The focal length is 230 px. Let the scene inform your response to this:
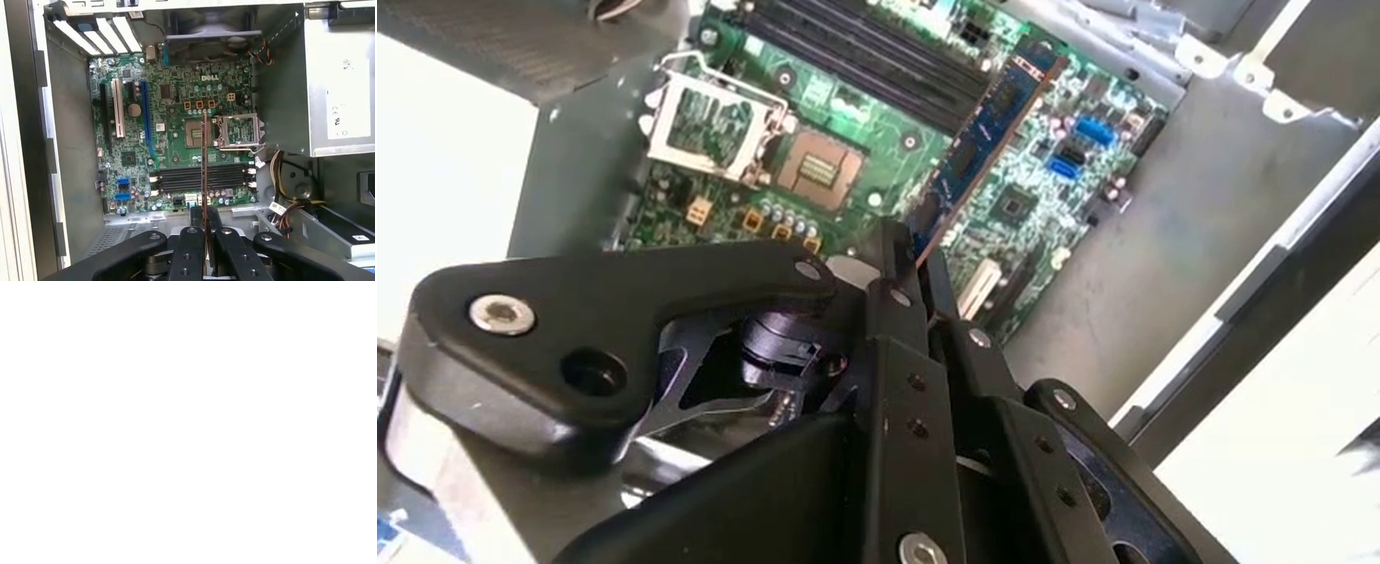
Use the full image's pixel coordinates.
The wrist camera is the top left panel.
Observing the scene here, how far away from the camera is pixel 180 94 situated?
0.354 meters

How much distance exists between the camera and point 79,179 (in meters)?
0.301

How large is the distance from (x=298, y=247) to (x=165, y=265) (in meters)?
0.059

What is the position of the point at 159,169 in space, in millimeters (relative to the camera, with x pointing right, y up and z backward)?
(-44, -42, -359)

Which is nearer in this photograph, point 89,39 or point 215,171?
point 89,39

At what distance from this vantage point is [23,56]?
7.65 inches

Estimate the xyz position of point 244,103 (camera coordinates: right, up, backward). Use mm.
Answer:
(86, 60, -355)

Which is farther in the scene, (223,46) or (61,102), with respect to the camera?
(61,102)

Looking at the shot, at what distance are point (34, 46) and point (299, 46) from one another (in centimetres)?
24.2

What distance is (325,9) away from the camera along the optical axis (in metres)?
0.210

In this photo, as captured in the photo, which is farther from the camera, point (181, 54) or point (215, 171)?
point (215, 171)

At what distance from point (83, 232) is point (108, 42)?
24.8 centimetres

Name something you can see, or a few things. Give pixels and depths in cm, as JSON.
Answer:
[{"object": "motherboard", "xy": [176, 146], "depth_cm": 35.9}]

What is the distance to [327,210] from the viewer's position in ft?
1.047

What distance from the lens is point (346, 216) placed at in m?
0.302

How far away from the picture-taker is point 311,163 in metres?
0.378

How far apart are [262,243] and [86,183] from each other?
27.7 cm

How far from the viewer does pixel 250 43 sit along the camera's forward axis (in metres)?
0.240
